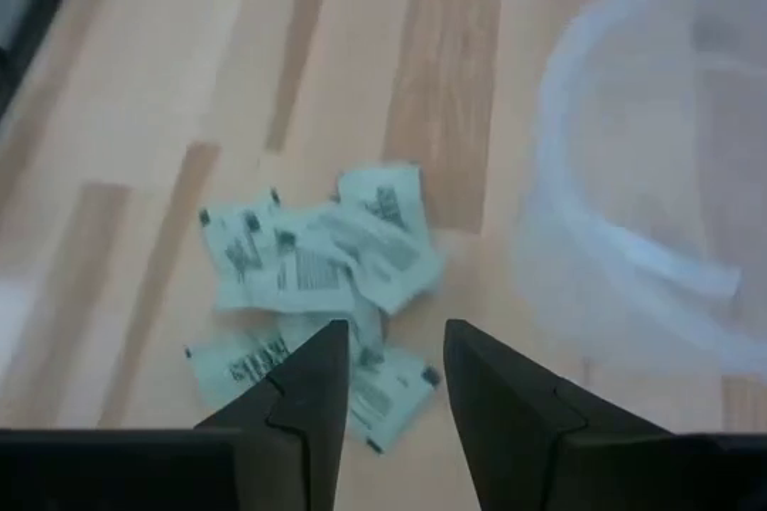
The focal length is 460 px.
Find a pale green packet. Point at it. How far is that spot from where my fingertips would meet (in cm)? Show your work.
Where the fingertips would meet: at (399, 335), depth ≈ 10.9 cm
Pale green packet: at (395, 383), depth ≈ 16.5 cm
Ahead = object depth - fingertip depth = 16.5 - 10.9 = 5.6 cm
Right of the fingertips ≈ 0.4 cm
Down from the fingertips ≈ 2.7 cm
Total distance = √(ahead² + right² + down²) = √(5.6² + 0.4² + 2.7²) = 6.2 cm
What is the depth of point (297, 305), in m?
0.162
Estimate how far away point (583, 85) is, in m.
0.213
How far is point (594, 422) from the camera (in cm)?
6.1
